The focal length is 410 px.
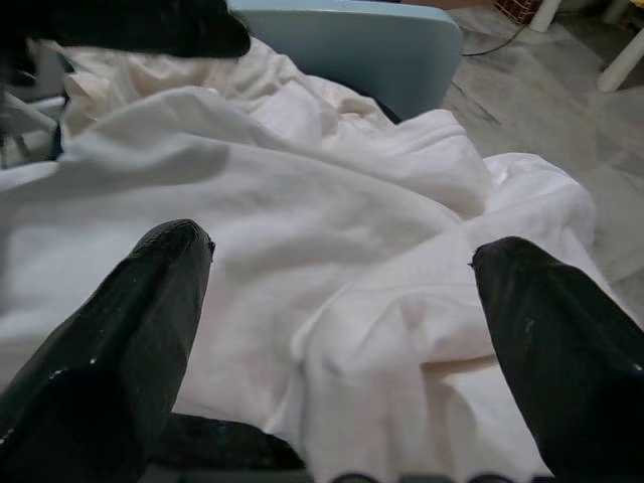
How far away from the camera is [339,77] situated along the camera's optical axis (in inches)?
15.88

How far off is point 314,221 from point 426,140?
9.2 cm

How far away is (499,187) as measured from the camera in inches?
9.35

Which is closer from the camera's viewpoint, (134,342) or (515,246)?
(134,342)

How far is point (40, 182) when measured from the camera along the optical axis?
173 mm

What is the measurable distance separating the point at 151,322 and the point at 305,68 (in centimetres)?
36.7

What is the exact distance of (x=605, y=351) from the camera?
0.06m

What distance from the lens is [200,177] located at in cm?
18.1

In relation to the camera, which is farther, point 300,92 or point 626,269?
point 626,269

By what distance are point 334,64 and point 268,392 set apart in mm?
325

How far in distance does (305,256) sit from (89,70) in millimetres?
214

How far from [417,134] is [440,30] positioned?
0.713 feet

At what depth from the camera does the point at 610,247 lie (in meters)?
1.05

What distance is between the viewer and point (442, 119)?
9.23 inches

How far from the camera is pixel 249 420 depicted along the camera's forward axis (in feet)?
0.56

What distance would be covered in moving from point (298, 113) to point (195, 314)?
18.3 centimetres

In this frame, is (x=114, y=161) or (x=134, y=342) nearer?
(x=134, y=342)

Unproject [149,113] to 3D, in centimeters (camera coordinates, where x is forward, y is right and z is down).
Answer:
(19.4, -8.2, -6.1)

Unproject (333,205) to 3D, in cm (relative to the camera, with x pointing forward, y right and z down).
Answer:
(18.4, 0.5, -1.5)

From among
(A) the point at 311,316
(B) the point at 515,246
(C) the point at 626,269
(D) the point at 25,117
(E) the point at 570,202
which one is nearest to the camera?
(B) the point at 515,246

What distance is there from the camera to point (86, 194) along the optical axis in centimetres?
17.7

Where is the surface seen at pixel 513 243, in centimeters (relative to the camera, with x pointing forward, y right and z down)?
(9.2, 4.3, 0.1)

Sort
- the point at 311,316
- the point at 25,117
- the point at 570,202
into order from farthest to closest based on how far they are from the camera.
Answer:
1. the point at 25,117
2. the point at 570,202
3. the point at 311,316
